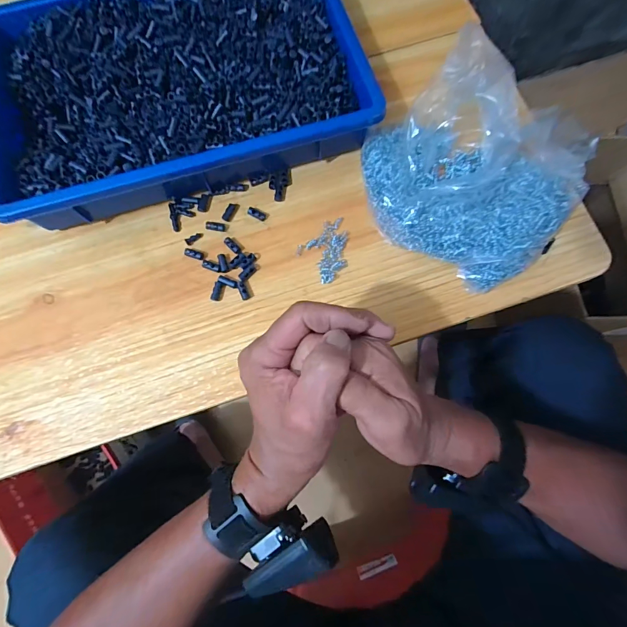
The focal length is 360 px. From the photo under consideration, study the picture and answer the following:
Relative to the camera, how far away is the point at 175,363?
0.346 metres

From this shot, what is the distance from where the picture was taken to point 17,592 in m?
0.315

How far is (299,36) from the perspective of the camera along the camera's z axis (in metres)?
0.367

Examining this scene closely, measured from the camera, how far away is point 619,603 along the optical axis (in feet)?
1.019

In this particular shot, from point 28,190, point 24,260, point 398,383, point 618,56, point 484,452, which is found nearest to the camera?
point 398,383

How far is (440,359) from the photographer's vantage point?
674 millimetres

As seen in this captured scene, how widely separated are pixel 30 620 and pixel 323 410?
34.7cm

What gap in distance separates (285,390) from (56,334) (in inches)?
10.51

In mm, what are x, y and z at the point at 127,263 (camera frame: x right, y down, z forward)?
(-189, -51, 361)

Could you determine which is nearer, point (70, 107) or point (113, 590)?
point (113, 590)

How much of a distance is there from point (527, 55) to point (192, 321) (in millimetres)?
1149

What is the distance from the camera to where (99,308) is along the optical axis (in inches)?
13.93

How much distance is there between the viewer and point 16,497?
647 mm

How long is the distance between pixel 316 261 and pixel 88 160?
0.762 ft

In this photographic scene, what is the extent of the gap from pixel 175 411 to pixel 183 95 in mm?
310

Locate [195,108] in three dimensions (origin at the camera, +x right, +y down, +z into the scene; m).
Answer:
(-0.117, -0.202, 0.352)

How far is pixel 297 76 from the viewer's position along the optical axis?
0.356 meters

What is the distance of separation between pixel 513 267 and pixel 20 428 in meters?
0.479

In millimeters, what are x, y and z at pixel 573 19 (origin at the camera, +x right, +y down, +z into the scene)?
(653, -739, 896)

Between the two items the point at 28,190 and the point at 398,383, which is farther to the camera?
the point at 28,190

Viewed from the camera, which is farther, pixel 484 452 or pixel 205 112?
pixel 205 112

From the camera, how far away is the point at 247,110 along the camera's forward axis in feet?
1.164

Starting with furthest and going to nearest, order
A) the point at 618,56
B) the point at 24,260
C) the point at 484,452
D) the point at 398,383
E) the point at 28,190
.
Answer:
the point at 618,56, the point at 24,260, the point at 28,190, the point at 484,452, the point at 398,383
